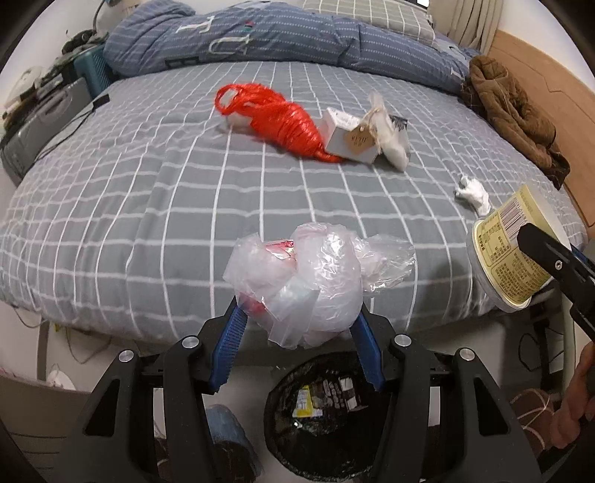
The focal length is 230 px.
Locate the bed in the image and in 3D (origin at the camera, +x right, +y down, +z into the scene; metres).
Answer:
(149, 207), at (-0.158, -0.039, 0.209)

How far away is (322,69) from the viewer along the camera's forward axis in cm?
60.7

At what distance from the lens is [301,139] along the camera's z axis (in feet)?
0.87

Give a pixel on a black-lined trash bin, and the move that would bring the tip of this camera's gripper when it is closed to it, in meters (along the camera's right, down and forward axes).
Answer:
(320,412), offset (0.070, 0.441, 0.383)

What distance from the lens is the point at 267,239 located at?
8.07 inches

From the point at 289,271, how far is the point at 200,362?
4.6 centimetres

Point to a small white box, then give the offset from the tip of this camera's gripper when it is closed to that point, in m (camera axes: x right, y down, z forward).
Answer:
(350, 137), offset (0.067, -0.166, 0.123)

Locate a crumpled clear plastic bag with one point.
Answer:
[316,278]

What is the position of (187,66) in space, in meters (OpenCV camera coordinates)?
(-0.425, -0.701, 0.621)

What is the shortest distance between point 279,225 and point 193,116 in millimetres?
302

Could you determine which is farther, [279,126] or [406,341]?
[279,126]

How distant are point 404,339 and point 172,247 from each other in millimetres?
196

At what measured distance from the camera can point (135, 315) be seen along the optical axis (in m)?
0.18

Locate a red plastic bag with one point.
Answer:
(283, 122)

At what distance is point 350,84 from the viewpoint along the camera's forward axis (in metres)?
0.54

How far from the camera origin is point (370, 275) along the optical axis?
0.353ft

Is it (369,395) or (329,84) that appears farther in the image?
(329,84)

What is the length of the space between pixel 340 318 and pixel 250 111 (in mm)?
289

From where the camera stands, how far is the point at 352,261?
8.7 centimetres

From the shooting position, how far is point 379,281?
11.3 cm

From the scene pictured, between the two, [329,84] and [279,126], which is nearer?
[279,126]

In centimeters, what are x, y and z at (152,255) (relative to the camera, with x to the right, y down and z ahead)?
(-13.5, 1.0, 18.6)
